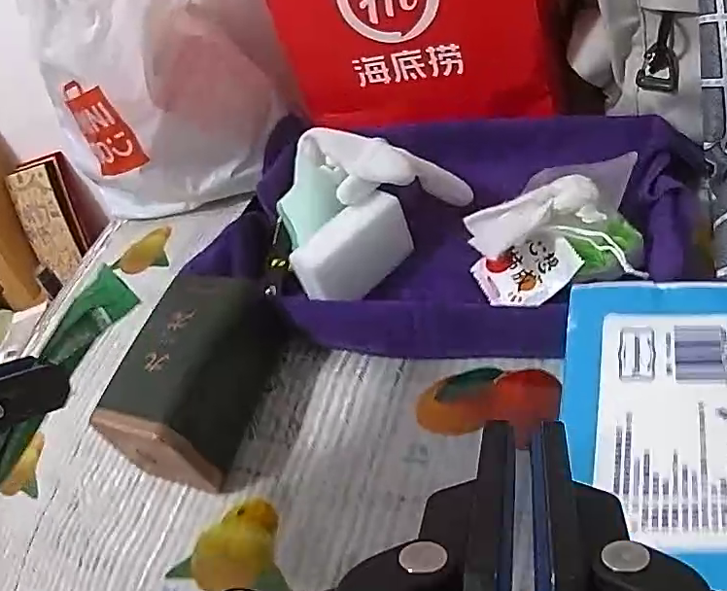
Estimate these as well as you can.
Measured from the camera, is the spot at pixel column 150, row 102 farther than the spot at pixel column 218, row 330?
Yes
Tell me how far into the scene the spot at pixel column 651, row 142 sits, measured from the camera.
379 millimetres
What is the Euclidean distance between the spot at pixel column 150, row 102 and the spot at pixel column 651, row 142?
403 millimetres
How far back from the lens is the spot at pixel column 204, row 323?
360 millimetres
